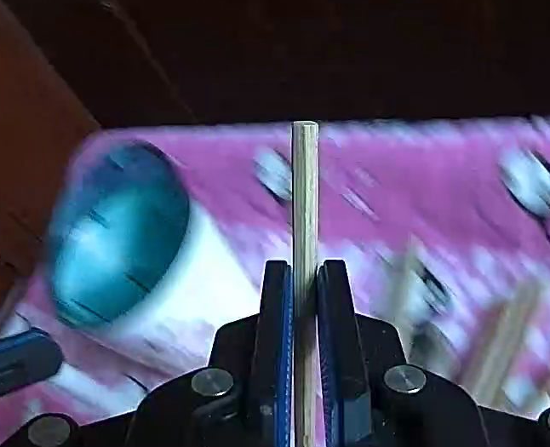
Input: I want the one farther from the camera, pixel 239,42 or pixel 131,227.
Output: pixel 239,42
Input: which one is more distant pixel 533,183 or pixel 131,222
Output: pixel 131,222
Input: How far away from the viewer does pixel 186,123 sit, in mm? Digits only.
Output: 1259
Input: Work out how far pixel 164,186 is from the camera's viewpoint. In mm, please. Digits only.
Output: 350
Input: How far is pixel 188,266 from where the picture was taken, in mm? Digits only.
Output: 294
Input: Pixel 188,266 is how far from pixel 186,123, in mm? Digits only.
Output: 1015
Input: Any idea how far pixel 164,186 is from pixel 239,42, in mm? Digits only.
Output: 694
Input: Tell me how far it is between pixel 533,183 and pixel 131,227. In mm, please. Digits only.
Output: 272
